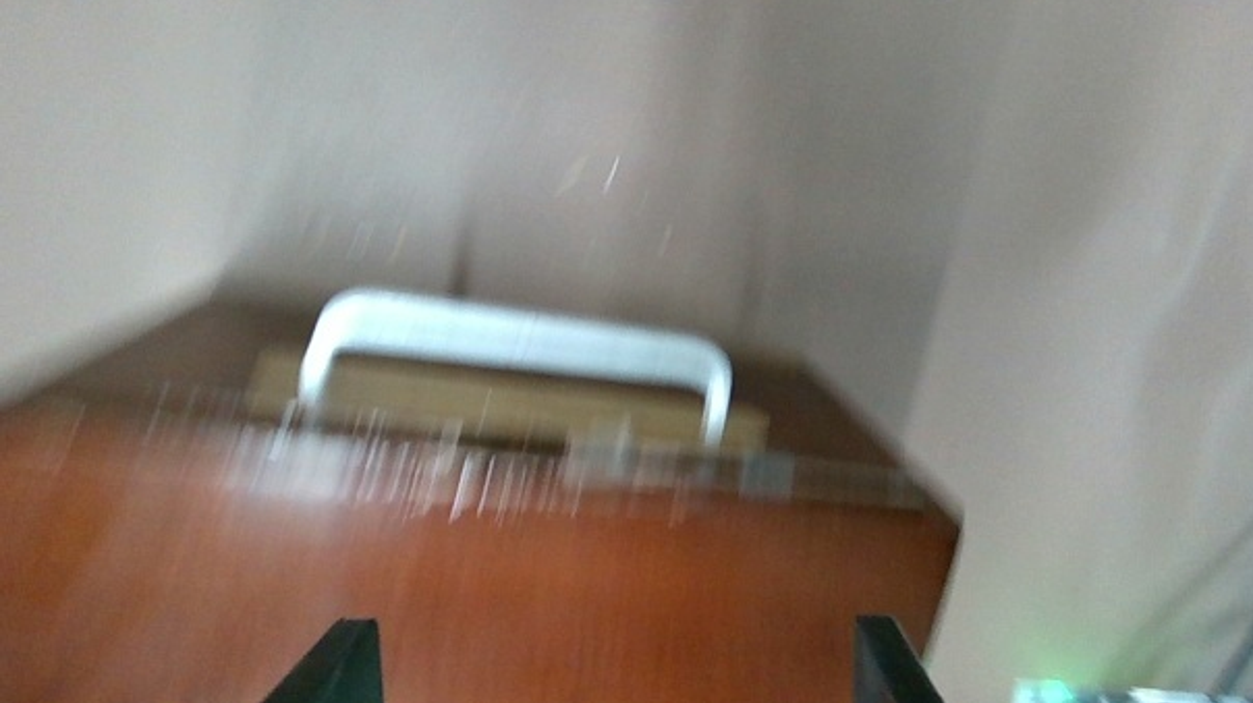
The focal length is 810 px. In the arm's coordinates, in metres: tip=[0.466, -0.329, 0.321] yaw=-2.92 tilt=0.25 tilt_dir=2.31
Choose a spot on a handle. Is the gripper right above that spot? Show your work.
Handle: at (519, 347)
Going straight down, the gripper lands at: (589, 364)
Error right in the image ≈ -0.028 m
Error up in the image ≈ 0.009 m
Image right, in the arm's axes = (cos(yaw), sin(yaw)) = (cos(-2.92), sin(-2.92)) = (-0.976, -0.220)
Image up, in the arm's axes = (-sin(yaw), cos(yaw)) = (0.220, -0.976)
Move = error right × image right + error up × image up = -0.028 × (-0.976, -0.220) + 0.009 × (0.220, -0.976) = (0.029, -0.003) m
New position = tip + move = (0.466, -0.329) + (0.029, -0.003) = (0.495, -0.332) m
Length of the move = √(0.029² + (-0.003)²) = 0.029 m
Lined up (within 0.02 m)? 0.029 ≥ 0.02, so no
